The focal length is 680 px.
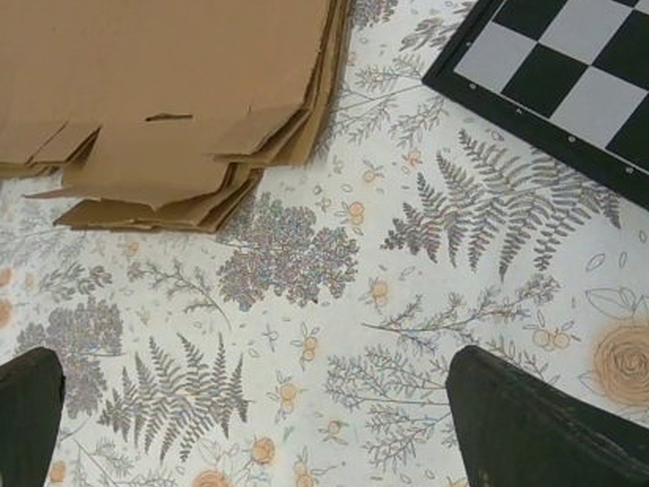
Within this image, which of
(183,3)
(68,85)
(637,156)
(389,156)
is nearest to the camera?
(637,156)

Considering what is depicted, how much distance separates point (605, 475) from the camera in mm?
84

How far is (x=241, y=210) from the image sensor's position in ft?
1.715

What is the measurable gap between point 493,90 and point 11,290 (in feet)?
1.634

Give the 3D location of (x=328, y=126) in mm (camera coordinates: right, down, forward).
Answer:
(1, -84, 500)

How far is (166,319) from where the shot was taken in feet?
1.757

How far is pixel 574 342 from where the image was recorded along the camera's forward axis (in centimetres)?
37.7

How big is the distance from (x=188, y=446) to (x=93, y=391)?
119 millimetres

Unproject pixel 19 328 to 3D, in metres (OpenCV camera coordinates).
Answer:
(-0.298, 0.083, 0.636)

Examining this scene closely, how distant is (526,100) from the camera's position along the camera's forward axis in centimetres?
40.4

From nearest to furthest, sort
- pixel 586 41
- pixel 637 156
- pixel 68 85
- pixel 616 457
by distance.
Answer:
pixel 616 457 < pixel 637 156 < pixel 586 41 < pixel 68 85

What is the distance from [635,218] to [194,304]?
0.310 meters

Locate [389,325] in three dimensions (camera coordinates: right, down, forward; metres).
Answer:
(0.040, 0.052, 0.436)

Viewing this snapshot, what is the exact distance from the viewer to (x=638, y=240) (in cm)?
37.4

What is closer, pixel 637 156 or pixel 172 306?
pixel 637 156

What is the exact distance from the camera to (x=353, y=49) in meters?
0.505

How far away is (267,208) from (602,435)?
42.7 cm

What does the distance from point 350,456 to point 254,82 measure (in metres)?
0.281

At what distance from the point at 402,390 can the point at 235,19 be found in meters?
0.327

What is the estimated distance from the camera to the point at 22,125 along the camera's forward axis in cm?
68.6

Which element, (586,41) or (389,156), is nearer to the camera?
(586,41)

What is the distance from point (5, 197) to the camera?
704 mm

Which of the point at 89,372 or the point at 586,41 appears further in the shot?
the point at 89,372
